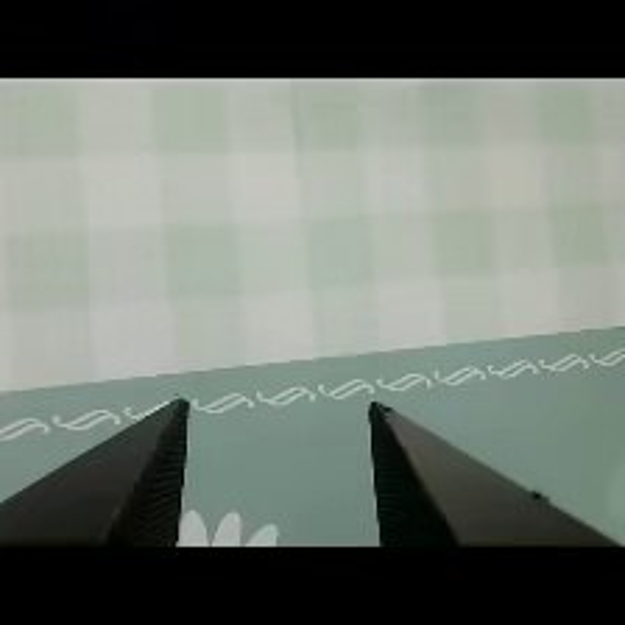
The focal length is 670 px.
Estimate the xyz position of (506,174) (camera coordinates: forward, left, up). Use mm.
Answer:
(409, -131, 91)

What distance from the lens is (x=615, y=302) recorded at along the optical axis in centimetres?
41.8

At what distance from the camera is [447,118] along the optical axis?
40.4 centimetres

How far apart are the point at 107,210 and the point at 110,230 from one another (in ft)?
0.04

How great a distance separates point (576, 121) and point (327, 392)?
0.24m

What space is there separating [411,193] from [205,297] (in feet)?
0.45

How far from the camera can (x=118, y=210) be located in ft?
1.16

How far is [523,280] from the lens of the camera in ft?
1.33

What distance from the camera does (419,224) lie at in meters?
0.39

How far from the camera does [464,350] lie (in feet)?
1.28

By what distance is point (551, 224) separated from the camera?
0.41 metres

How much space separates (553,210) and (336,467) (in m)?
0.21

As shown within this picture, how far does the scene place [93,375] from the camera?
13.41 inches

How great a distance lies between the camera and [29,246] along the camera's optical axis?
0.34 metres

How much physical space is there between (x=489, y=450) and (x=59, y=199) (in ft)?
0.90

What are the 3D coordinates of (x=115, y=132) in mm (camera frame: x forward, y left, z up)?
(357, 93, 102)

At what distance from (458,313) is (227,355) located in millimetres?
138

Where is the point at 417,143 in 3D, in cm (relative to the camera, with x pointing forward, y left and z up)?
(39.7, -7.5, 10.7)
